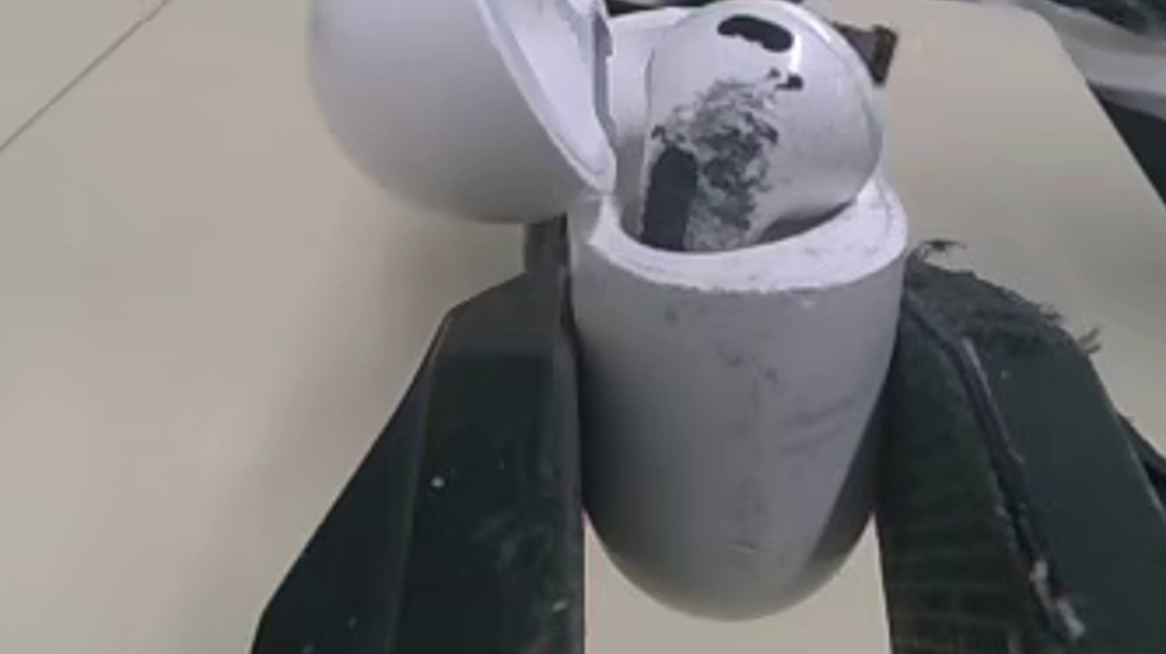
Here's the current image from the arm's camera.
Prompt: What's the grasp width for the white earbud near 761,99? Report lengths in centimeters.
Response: 1.4 centimeters

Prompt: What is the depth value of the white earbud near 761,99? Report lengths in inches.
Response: 3.2 inches

